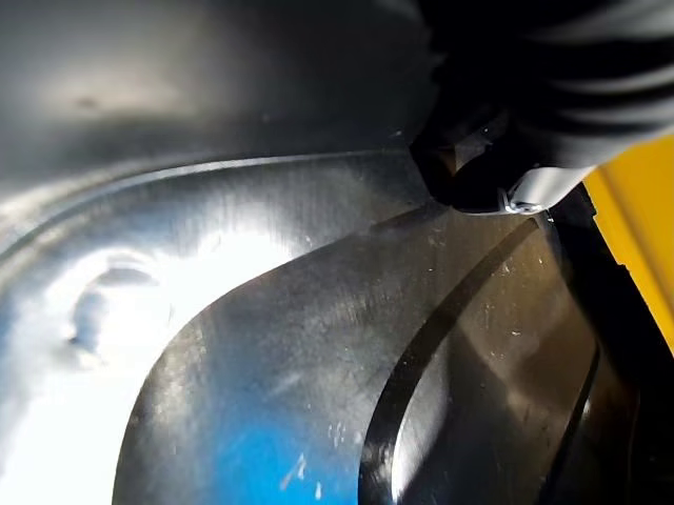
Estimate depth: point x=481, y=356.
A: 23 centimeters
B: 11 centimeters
B
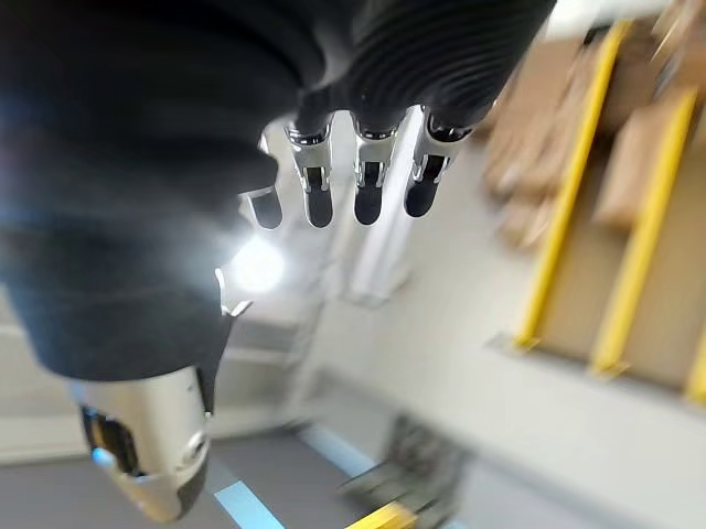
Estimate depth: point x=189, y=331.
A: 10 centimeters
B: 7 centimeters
B
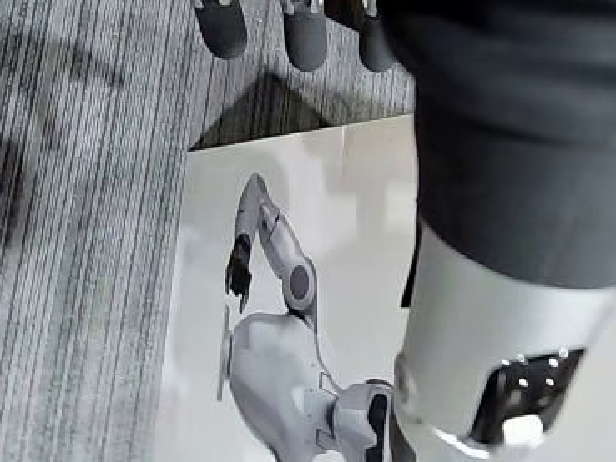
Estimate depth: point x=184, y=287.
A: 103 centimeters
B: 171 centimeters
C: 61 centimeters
C
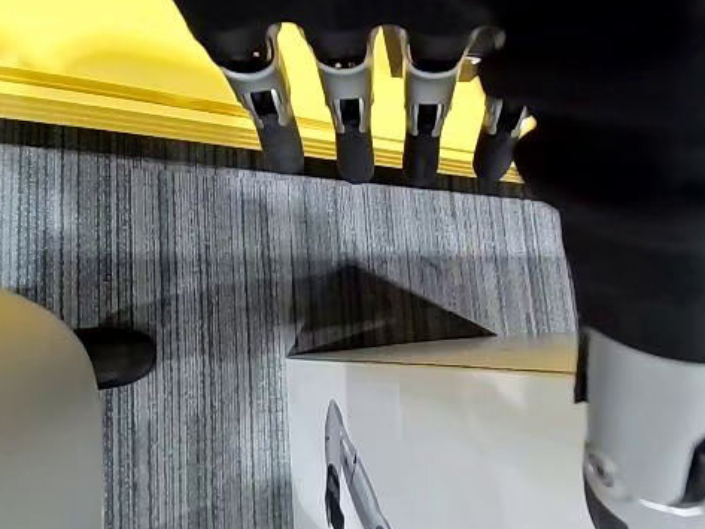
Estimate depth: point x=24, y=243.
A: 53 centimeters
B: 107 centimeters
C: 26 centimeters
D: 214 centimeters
A
